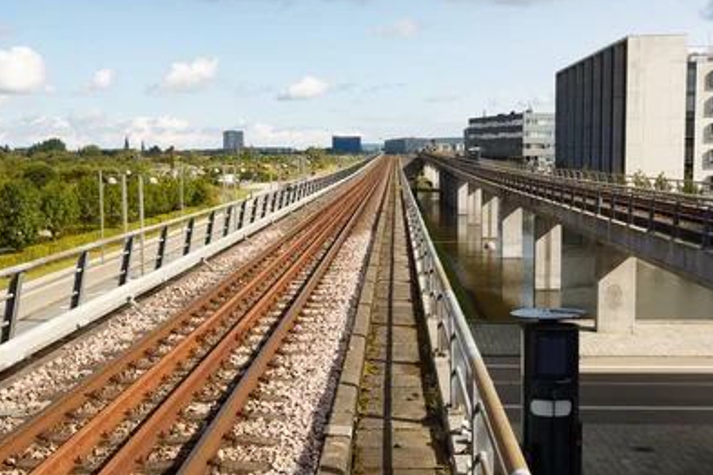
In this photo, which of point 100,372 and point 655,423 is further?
point 655,423

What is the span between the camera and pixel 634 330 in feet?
112

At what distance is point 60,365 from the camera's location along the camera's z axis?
11.7m

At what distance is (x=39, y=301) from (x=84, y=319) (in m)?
21.8

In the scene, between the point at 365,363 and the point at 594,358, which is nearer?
the point at 365,363

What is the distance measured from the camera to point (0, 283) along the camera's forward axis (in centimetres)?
5174

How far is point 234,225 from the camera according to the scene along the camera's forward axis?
3309cm

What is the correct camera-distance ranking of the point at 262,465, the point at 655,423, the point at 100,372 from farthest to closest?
1. the point at 655,423
2. the point at 100,372
3. the point at 262,465

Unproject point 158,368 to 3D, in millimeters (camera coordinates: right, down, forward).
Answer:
(-2392, 1592, 11080)

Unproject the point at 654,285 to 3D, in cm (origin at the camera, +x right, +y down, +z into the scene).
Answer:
(1571, 255, 4930)

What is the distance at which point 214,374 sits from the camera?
11.4m

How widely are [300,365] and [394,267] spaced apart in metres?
12.0

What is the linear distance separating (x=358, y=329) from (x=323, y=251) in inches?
617

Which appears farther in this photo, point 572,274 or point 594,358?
point 572,274

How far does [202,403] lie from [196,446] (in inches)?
85.0

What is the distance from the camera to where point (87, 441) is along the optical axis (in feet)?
26.8

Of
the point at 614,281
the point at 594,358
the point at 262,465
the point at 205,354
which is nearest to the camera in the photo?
the point at 262,465

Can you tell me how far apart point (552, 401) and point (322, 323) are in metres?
4.21

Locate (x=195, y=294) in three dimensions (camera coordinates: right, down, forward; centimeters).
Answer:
(-331, 117, 1884)

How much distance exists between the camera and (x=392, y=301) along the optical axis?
17616 millimetres

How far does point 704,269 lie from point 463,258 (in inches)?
1741

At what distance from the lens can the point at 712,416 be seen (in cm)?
2213

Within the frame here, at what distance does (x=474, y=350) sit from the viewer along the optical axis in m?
6.45
